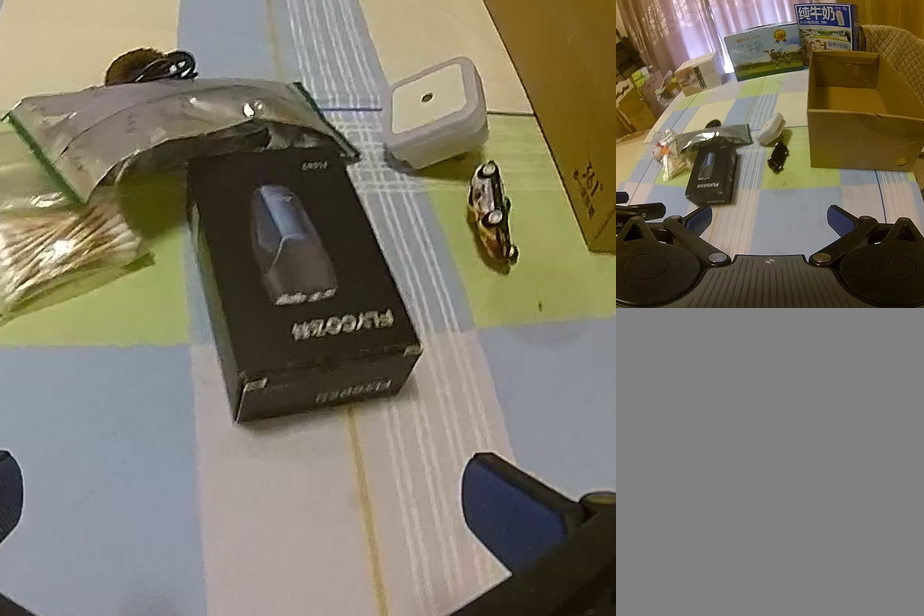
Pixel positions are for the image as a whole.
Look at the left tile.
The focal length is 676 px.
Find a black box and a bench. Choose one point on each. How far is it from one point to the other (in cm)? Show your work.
Black box: at (306, 280), depth ≈ 28.6 cm
Bench: at (81, 423), depth ≈ 28.8 cm
Offset across the image ≈ 11.7 cm
Depth offset = 28.8 − 28.6 = 0.2 cm
Straight-line distance = √(offset across the image² + depth offset²) = √(11.7² + 0.2²) = 11.7 cm
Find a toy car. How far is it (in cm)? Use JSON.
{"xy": [493, 212], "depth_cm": 34.1}
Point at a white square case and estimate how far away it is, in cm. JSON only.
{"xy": [433, 116], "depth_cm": 36.8}
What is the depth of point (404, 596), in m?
0.251
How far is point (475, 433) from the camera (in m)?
0.296
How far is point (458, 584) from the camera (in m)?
0.254
